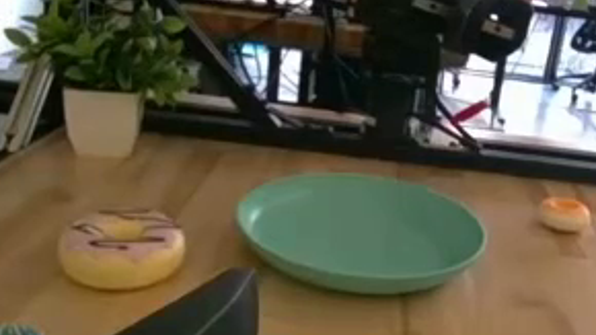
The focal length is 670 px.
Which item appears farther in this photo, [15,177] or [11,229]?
[15,177]

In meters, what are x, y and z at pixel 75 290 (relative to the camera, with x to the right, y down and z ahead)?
(-0.141, 0.080, 0.451)

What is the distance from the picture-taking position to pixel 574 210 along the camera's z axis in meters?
0.601

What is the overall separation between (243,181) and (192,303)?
0.569 meters

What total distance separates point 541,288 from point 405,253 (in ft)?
0.359

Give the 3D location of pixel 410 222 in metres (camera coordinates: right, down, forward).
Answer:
(0.098, 0.048, 0.574)

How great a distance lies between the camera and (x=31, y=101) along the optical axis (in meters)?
0.706

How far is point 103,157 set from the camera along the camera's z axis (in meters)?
0.690

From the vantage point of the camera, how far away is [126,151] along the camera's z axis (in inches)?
27.26

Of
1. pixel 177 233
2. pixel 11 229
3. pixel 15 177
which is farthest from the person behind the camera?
pixel 15 177

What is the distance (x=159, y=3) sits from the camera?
722 mm

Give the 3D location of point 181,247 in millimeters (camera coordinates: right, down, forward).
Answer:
(-78, 55, 475)

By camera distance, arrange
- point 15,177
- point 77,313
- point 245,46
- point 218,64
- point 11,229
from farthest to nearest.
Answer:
point 245,46 > point 218,64 > point 15,177 > point 11,229 > point 77,313

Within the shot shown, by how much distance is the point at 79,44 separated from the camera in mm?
647

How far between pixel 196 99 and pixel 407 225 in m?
0.362

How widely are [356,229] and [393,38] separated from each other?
23.8 cm

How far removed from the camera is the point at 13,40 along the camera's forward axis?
736mm

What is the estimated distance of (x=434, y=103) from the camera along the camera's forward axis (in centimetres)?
75.9

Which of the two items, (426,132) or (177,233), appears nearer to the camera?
(177,233)

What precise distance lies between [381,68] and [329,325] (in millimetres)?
370

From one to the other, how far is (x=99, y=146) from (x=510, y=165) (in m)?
0.436

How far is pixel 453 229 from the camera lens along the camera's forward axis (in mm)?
547

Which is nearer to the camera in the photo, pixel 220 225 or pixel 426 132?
pixel 220 225
